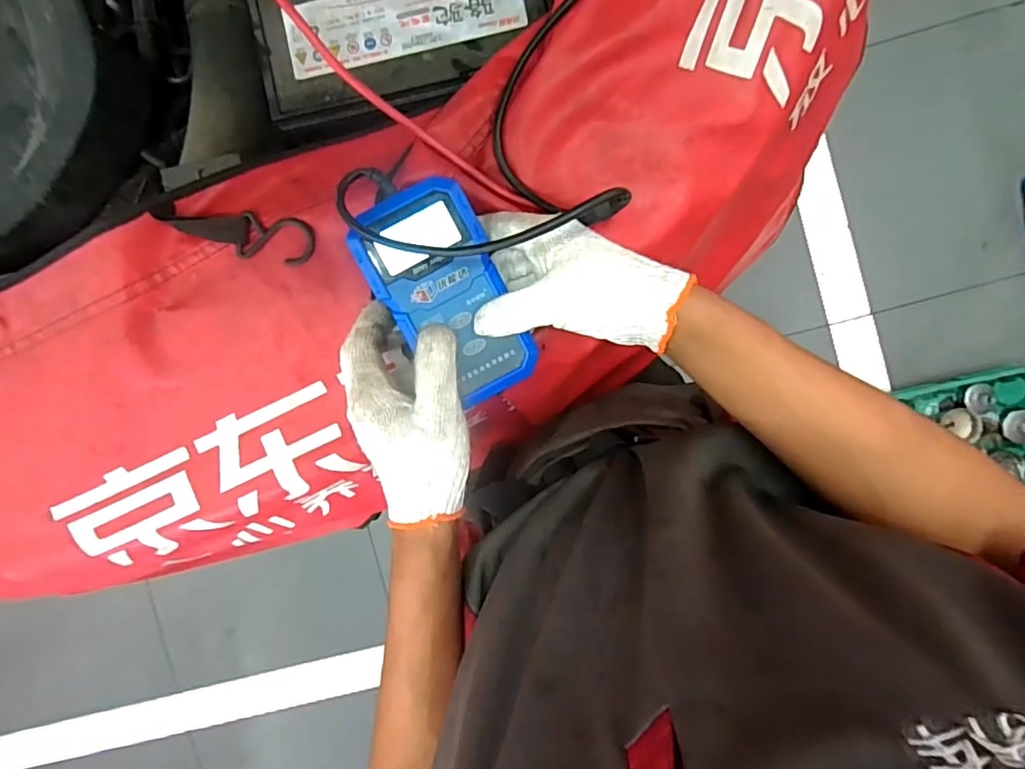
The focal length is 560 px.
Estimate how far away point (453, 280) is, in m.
0.35
